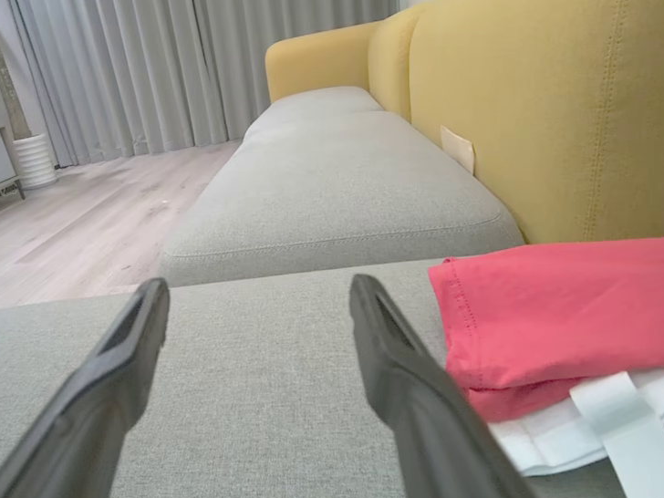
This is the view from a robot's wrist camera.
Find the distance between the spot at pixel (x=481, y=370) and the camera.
Approximately 0.242 metres
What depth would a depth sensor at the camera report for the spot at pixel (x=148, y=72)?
Approximately 3.544 metres
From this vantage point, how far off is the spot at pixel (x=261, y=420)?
Approximately 0.267 metres
